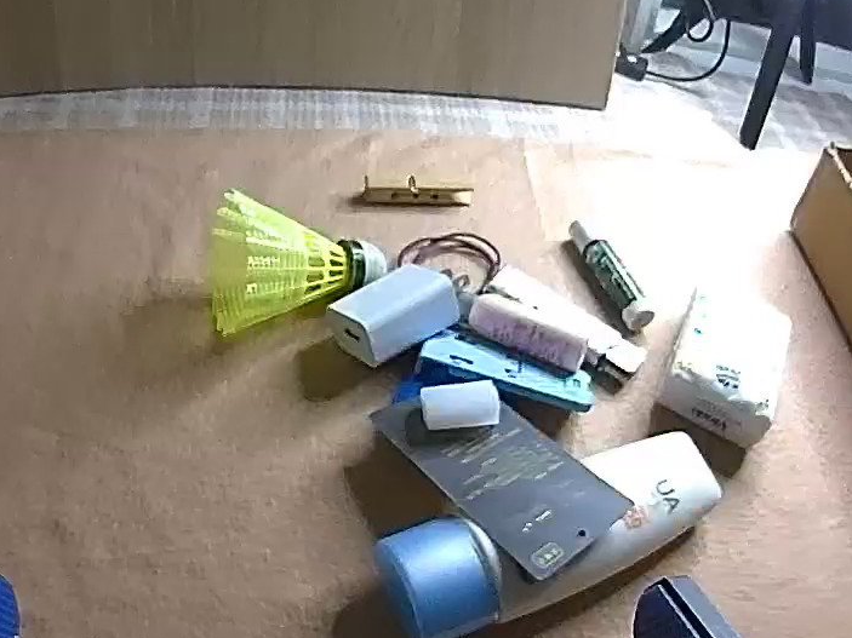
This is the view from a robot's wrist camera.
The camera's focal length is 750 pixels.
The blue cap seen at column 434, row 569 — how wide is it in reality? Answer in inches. Best guess: 1.4 in.
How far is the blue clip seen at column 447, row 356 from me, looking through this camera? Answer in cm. 31.2 cm from the camera.
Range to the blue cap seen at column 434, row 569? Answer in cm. About 24.1 cm from the camera.
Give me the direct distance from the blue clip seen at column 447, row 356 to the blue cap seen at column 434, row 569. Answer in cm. About 10.2 cm apart.
